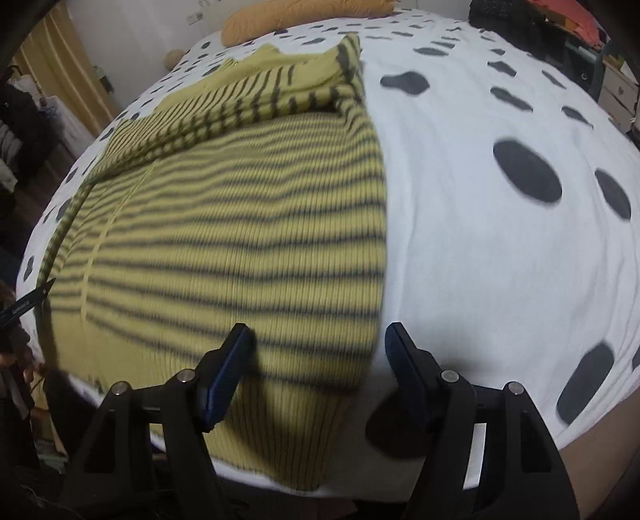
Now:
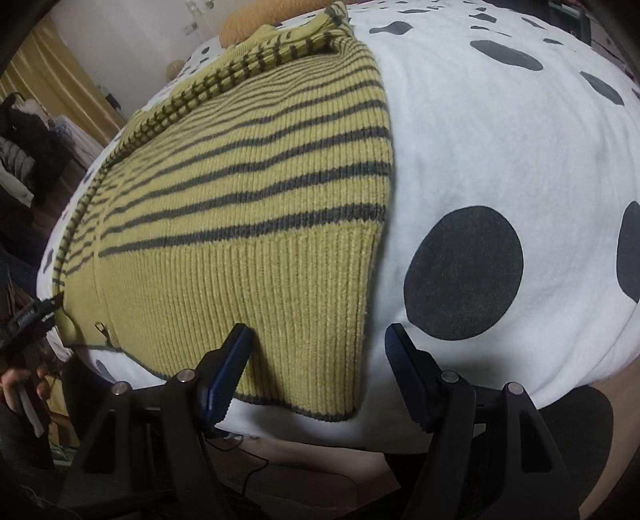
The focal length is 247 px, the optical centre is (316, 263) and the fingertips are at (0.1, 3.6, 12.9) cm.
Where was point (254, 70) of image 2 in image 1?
[247, 120]
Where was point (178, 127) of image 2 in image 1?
[164, 168]
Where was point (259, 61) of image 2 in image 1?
[253, 110]
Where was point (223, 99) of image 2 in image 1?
[211, 149]
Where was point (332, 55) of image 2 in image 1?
[336, 118]
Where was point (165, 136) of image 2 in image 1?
[150, 172]
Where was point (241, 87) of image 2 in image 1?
[231, 142]
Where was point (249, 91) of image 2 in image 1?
[240, 152]
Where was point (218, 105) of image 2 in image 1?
[207, 155]
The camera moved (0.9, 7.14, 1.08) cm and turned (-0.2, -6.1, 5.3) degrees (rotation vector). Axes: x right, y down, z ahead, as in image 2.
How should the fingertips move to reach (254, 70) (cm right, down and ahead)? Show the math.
In image 1: (247, 120)
Lens distortion: too large to triangulate
Depth by eye ≈ 19.2 cm
Right of the camera ≈ -6.4 cm
Down from the camera ≈ -20.0 cm
From the fingertips = (right, down, depth) − fingertips = (-6.4, -20.0, 19.2) − (0.1, 3.6, 12.9) = (-6.5, -23.6, 6.3) cm
Is that point where the fingertips would close? no
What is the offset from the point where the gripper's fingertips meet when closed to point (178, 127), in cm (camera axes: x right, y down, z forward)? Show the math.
In image 1: (164, 168)
Lens distortion: too large to triangulate
Depth by eye ≈ 20.4 cm
Right of the camera ≈ -14.8 cm
Down from the camera ≈ -14.6 cm
From the fingertips = (right, down, depth) − fingertips = (-14.8, -14.6, 20.4) − (0.1, 3.6, 12.9) = (-14.9, -18.2, 7.5) cm
Is that point where the fingertips would close? no
